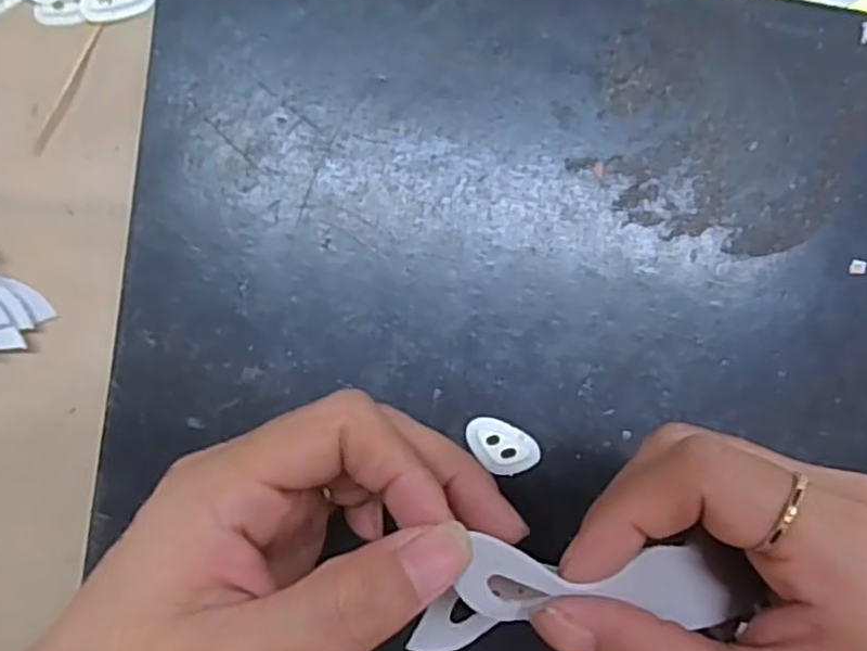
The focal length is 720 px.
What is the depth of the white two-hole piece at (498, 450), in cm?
25.0
